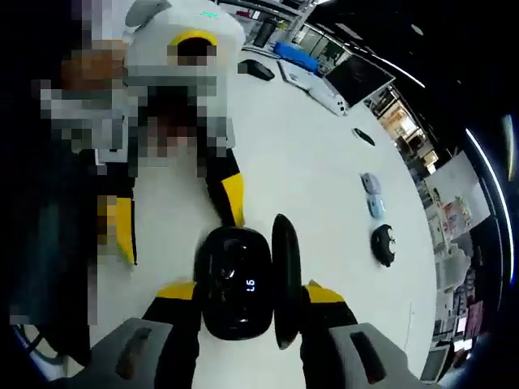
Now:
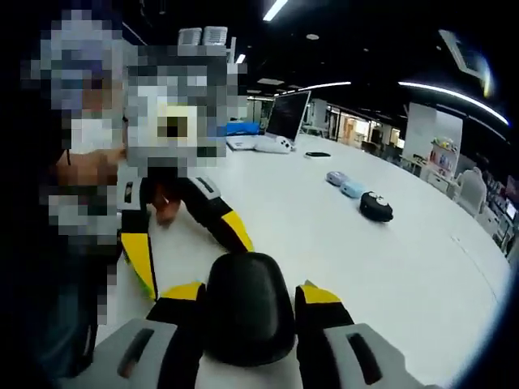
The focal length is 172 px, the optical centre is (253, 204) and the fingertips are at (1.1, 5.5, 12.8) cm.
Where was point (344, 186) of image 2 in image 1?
[373, 200]
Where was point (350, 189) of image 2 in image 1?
[376, 207]
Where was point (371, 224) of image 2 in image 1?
[372, 258]
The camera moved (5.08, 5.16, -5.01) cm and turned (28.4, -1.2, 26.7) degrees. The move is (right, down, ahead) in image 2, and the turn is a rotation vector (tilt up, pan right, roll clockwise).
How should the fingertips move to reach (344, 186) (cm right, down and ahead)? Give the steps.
In image 1: (373, 200)
Lens distortion: too large to triangulate
Depth by eye ≈ 31.2 cm
Right of the camera ≈ 18.4 cm
Down from the camera ≈ -3.7 cm
From the fingertips = (right, down, depth) − fingertips = (18.4, -3.7, 31.2) − (1.1, 5.5, 12.8) = (17.3, -9.2, 18.4) cm
Between the fingers? no
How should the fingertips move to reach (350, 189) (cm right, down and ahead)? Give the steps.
In image 1: (376, 207)
Lens distortion: too large to triangulate
Depth by eye ≈ 29.7 cm
Right of the camera ≈ 19.0 cm
Down from the camera ≈ -3.1 cm
From the fingertips = (right, down, depth) − fingertips = (19.0, -3.1, 29.7) − (1.1, 5.5, 12.8) = (17.9, -8.6, 16.9) cm
Between the fingers? no
